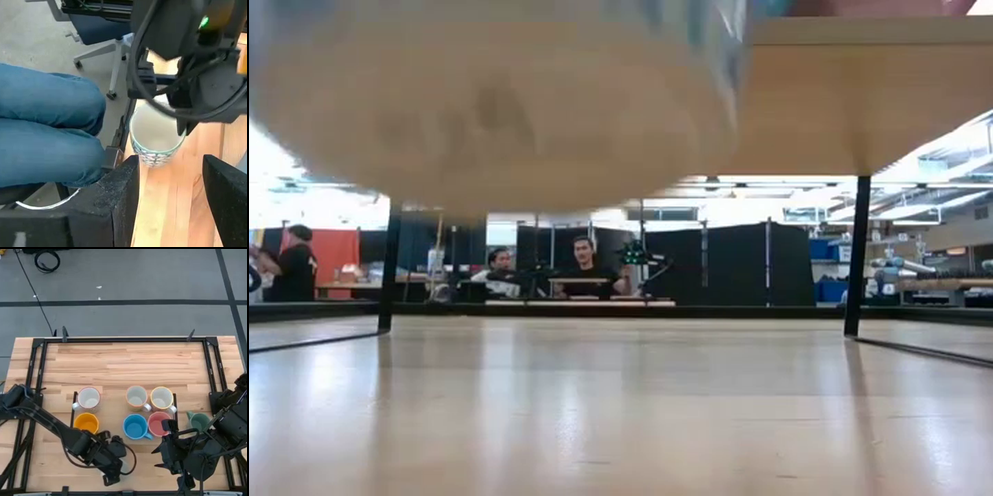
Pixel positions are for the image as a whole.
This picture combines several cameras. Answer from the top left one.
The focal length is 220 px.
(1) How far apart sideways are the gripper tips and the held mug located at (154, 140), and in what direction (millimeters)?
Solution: left: 7 millimetres
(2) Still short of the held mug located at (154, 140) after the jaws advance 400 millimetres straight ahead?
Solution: no
